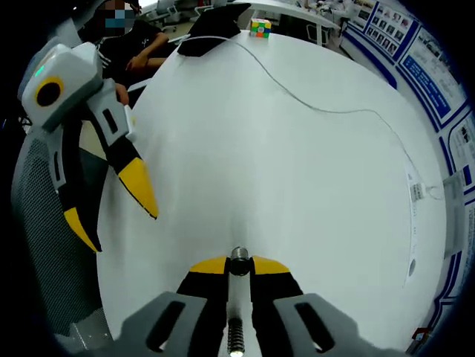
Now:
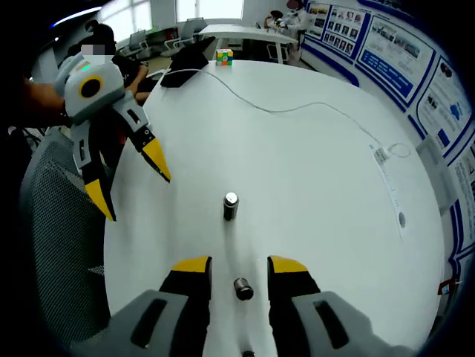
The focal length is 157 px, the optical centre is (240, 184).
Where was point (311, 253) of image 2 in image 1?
hidden
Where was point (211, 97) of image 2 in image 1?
[237, 74]
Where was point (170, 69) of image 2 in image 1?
[189, 35]
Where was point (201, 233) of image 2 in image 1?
hidden
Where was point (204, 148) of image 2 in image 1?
[218, 147]
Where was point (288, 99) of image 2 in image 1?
[332, 94]
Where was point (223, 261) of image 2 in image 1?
hidden
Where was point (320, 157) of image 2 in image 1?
[359, 183]
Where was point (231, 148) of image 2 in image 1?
[255, 153]
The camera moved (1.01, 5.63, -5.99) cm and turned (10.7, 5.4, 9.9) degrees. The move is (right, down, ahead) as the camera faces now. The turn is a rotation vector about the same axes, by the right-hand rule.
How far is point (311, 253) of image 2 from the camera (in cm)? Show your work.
Match in image 1: hidden, so can't triangulate
Depth ~ 18.1 cm
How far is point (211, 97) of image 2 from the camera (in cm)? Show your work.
Match in image 1: (237, 74)
Lens distortion: too large to triangulate
Depth ~ 32.5 cm
